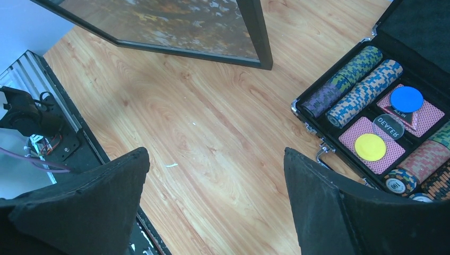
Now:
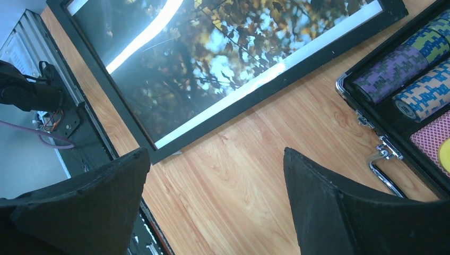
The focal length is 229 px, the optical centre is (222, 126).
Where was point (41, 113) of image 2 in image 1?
[34, 139]
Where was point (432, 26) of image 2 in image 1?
[340, 72]
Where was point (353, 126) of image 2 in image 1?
[304, 135]
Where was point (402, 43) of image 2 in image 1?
[326, 81]
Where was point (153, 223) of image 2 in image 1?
[148, 232]
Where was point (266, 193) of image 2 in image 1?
[248, 189]
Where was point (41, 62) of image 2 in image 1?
[43, 93]
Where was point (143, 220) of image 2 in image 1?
[140, 227]
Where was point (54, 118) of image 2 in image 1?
[52, 142]
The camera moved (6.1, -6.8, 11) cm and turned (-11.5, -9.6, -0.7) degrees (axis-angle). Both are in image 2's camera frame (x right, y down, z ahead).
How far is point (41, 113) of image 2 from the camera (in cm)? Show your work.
In image 1: (34, 139)
Lens distortion: small
Without the rotation = (34, 139) rotated by (11.5, 9.6, 0.7) degrees = (90, 92)
Shift in x = 90 − 41 = 49 px
Pixels from centre = 90 − 222 = -132 px
Depth = (focal length × move right − pixels from centre × move ahead) / shift = (229 × 6.1 − (-132) × 11) / 49 = (1396.9 − (-1452)) / 49 = 2848.9 / 49 = 58.1 cm
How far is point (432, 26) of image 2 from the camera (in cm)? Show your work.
In image 1: (340, 72)
Lens distortion: small
Without the rotation = (340, 72) rotated by (11.5, 9.6, 0.7) degrees = (407, 12)
Shift in x = 407 − 432 = -25 px
Pixels from centre = 407 − 222 = 185 px
Depth = (focal length × move right − pixels from centre × move ahead) / shift = (229 × 6.1 − 185 × 11) / (-25) = (1396.9 − 2035) / (-25) = -638.1 / (-25) = 25.5 cm
